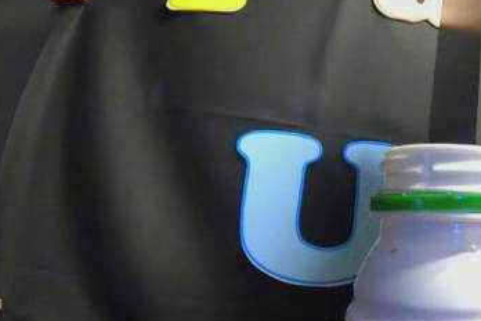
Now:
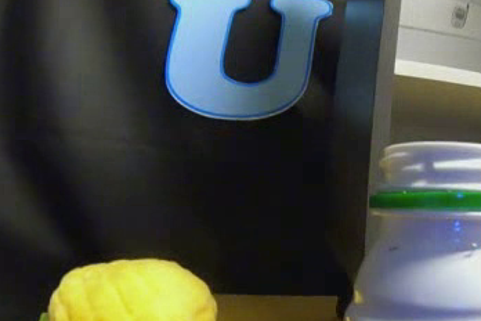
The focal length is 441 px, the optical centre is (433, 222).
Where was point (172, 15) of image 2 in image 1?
[241, 168]
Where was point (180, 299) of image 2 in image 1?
out of view
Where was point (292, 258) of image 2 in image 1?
out of view
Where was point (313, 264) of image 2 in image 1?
out of view
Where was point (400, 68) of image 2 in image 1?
out of view
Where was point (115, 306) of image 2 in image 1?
out of view
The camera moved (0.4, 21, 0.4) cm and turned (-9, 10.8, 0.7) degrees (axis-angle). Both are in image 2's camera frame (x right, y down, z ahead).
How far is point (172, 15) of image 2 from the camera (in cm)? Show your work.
Match in image 1: (241, 168)
Lens distortion: too large to triangulate
Depth ~ 60.5 cm
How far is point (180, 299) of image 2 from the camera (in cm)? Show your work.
Match in image 1: out of view, so can't triangulate
Depth ~ 35.5 cm
